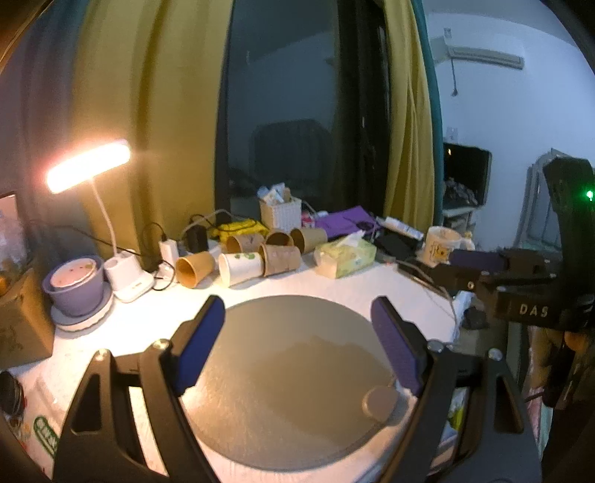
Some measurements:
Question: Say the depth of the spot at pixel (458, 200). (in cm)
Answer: Depth: 130.0 centimeters.

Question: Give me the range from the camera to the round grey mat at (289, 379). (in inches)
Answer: Close to 10.2 inches.

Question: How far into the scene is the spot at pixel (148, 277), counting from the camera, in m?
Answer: Around 0.445 meters.

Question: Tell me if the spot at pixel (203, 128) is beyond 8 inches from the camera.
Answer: yes

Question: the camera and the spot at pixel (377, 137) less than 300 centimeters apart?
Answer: yes

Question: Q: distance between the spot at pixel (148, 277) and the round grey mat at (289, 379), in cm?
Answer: Close to 39.6 centimeters.

